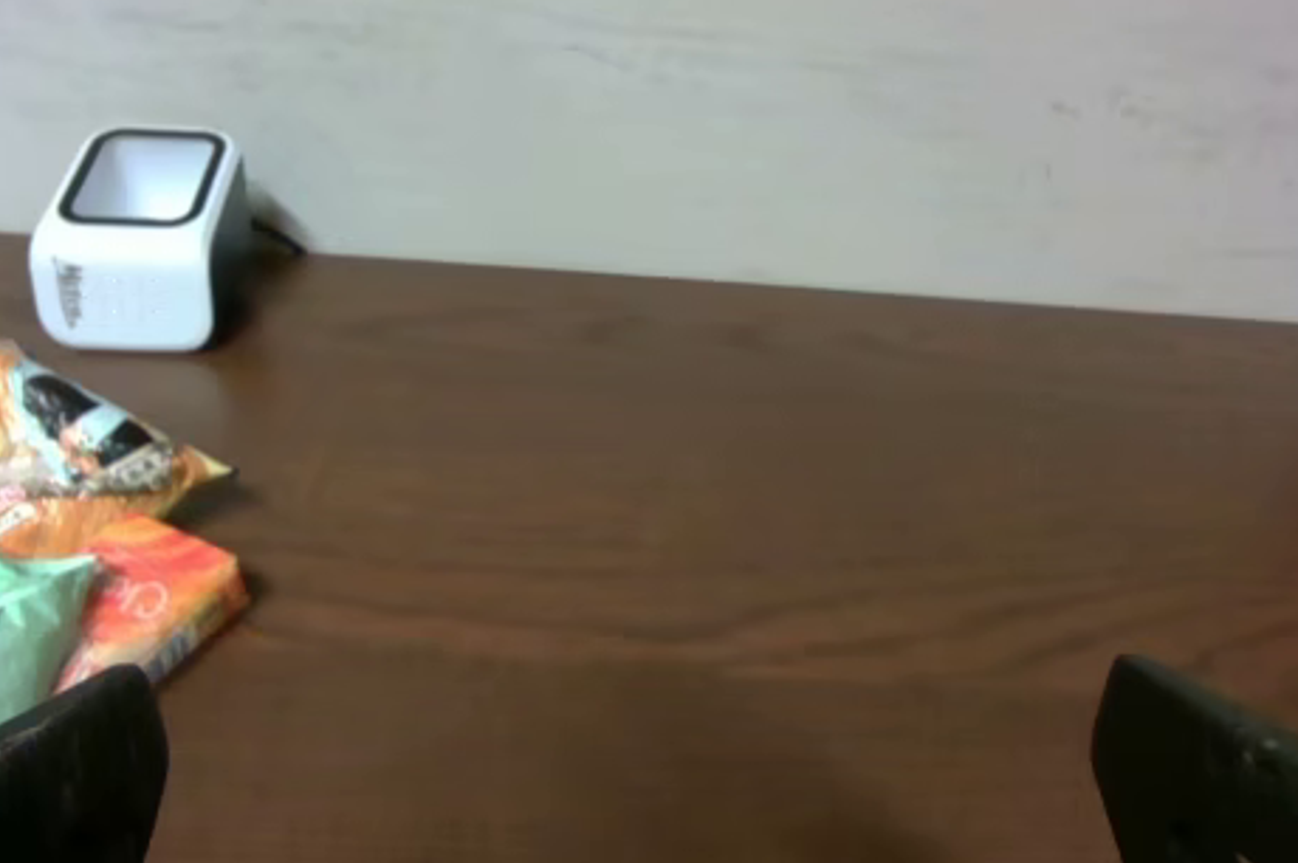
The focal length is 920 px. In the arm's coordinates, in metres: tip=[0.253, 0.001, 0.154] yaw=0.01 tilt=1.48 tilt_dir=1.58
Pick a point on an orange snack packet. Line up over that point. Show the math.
Orange snack packet: pixel (167, 596)
Spot straight below the gripper: below the image
Error right in the image ≈ -0.138 m
Error up in the image ≈ 0.159 m
Image right, in the arm's axes = (cos(yaw), sin(yaw)) = (cos(0.01), sin(0.01)) = (1.000, 0.010)
Image up, in the arm's axes = (-sin(yaw), cos(yaw)) = (-0.010, 1.000)
Move = error right × image right + error up × image up = -0.138 × (1.000, 0.010) + 0.159 × (-0.010, 1.000) = (-0.140, 0.158) m
Goal = tip + move = (0.253, 0.001) + (-0.140, 0.158) = (0.113, 0.159) m
Length of the move = √((-0.140)² + 0.158²) = 0.211 m
Lined up before the move (within 0.02 m)? 0.211 ≥ 0.02, so no
